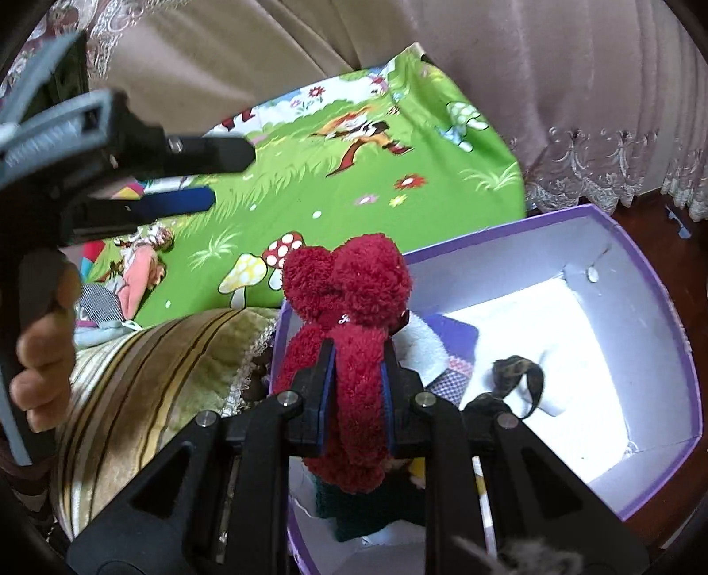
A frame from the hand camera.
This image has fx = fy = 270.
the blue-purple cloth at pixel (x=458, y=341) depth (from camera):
25 cm
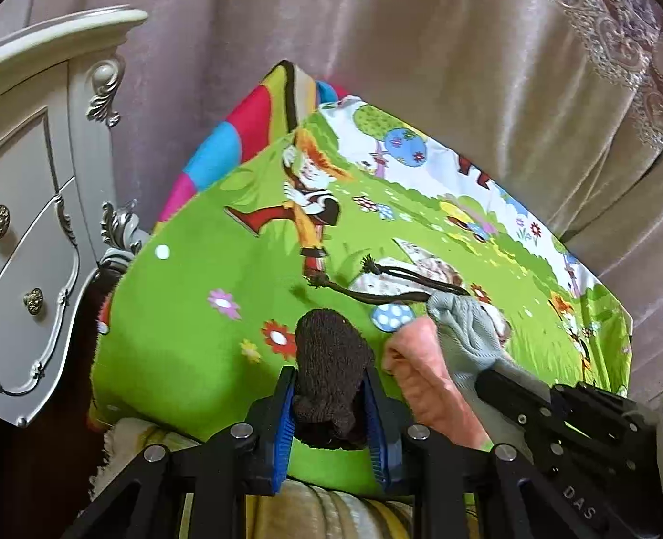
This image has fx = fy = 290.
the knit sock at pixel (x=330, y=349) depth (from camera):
11 cm
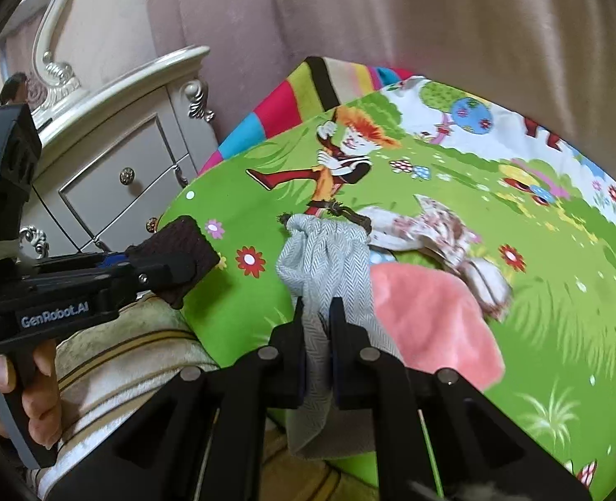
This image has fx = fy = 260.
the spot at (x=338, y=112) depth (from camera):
36 cm
